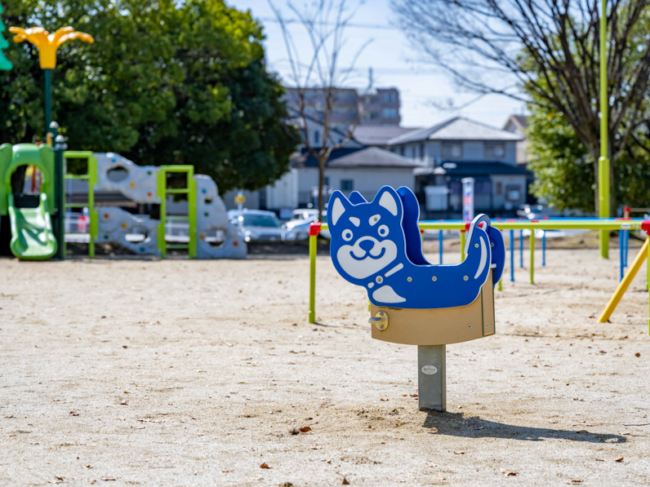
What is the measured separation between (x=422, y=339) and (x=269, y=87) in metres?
26.0

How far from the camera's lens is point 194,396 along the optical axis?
491 cm

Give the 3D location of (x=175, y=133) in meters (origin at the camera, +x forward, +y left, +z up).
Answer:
(24.86, 4.62, 3.42)

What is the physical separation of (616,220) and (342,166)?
42.6m

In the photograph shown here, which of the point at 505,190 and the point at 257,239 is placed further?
the point at 505,190

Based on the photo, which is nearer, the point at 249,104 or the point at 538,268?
the point at 538,268

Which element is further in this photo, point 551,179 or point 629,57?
point 551,179

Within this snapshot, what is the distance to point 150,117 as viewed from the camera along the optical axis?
76.6 ft

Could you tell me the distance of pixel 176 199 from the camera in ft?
98.9

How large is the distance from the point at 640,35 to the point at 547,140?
5.47 meters

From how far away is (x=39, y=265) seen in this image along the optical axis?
1535 cm

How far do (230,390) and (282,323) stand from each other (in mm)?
3060

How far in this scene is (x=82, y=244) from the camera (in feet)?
68.1

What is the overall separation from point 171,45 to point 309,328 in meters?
19.4

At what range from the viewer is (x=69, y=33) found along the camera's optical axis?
60.3 feet

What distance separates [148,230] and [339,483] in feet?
54.9

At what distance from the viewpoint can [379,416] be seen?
14.6 feet

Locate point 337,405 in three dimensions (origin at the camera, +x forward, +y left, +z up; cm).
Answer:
(470, -7, -95)

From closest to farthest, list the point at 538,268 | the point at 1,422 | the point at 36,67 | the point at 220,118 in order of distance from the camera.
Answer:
the point at 1,422
the point at 538,268
the point at 36,67
the point at 220,118

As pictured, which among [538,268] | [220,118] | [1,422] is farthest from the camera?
[220,118]

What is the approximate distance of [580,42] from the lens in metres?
21.1

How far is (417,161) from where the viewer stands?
5481cm

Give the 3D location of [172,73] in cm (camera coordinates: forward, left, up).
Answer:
(2432, 462, 515)
